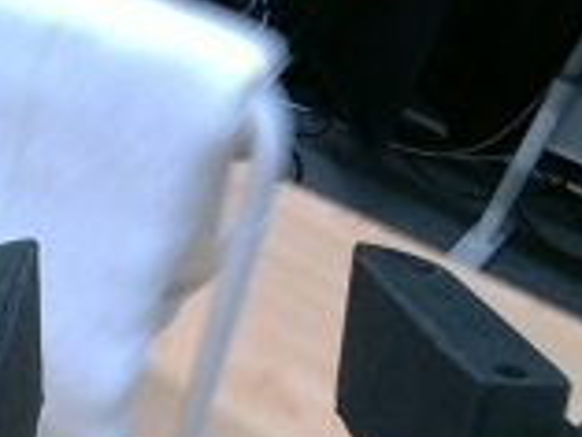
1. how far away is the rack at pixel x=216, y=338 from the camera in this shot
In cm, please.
20 centimetres
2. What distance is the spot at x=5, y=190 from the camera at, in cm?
19 centimetres
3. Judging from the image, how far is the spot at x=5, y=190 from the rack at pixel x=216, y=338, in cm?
6 centimetres
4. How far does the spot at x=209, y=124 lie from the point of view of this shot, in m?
0.17 metres
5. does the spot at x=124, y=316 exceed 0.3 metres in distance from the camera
no
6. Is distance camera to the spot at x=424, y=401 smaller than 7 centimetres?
no
